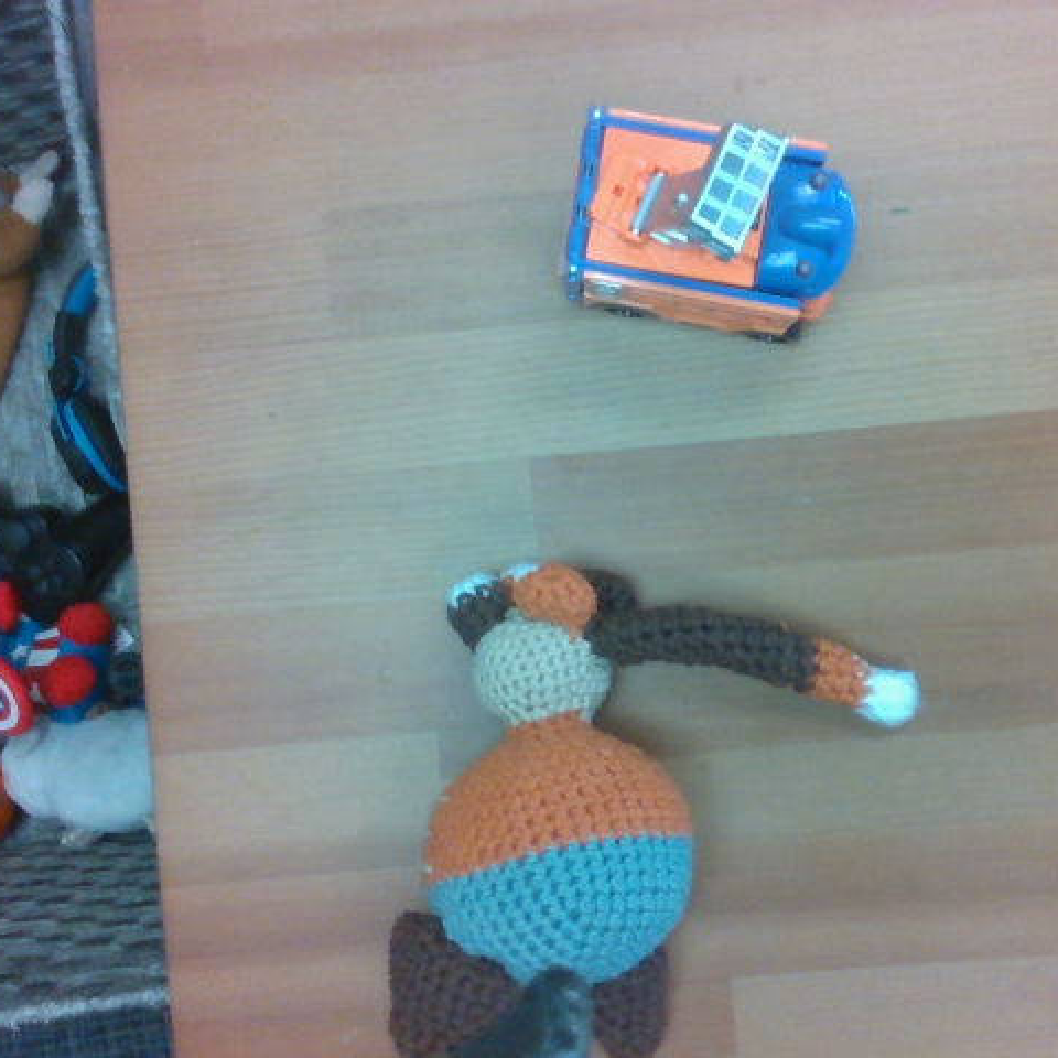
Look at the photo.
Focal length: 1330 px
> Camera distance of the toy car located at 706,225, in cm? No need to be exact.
38cm
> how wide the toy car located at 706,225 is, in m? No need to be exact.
0.08m
